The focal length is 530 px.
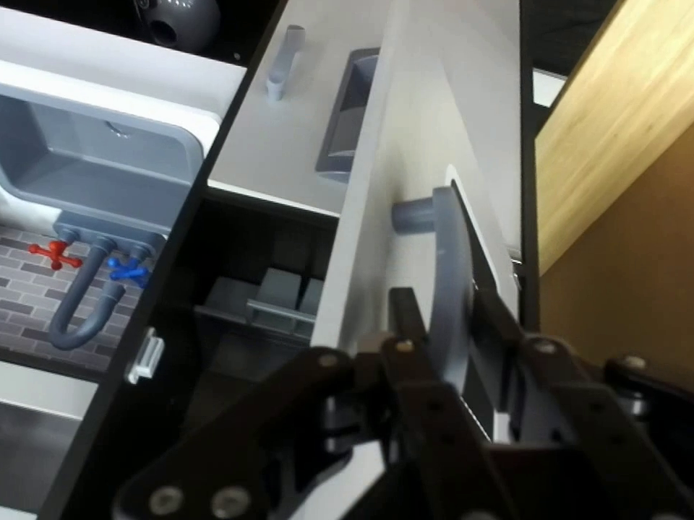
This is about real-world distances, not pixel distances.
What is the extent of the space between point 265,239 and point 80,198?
0.281 metres

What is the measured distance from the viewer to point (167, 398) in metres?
0.492

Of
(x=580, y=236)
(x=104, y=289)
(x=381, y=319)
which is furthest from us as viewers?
(x=580, y=236)

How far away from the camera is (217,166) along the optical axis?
434 millimetres

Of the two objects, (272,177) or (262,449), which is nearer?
(262,449)

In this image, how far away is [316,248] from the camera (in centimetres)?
47.3

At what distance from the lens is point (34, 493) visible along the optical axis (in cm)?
42.5

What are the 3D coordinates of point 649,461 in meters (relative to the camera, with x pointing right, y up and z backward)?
(0.047, -0.031, -0.082)

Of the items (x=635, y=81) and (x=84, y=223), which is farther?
(x=84, y=223)

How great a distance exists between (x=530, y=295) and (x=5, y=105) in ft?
1.907

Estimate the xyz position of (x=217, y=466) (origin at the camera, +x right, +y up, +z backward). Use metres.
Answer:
(-0.022, -0.034, -0.088)

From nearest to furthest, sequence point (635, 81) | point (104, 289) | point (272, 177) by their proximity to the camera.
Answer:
point (272, 177)
point (635, 81)
point (104, 289)

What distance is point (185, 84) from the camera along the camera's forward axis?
0.481 metres

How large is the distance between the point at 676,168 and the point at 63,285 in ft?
2.404

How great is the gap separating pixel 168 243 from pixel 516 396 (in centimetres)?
34.4

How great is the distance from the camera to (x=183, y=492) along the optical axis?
0.083 meters

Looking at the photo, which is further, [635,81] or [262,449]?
[635,81]

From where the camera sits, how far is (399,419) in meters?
0.098

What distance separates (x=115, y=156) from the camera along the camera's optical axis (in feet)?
2.138

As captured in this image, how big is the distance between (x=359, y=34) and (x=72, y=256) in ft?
1.436

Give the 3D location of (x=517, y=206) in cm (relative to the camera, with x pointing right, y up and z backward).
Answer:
(14.9, 4.7, -46.3)

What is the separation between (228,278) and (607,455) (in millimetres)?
477

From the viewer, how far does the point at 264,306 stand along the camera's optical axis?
1.652ft
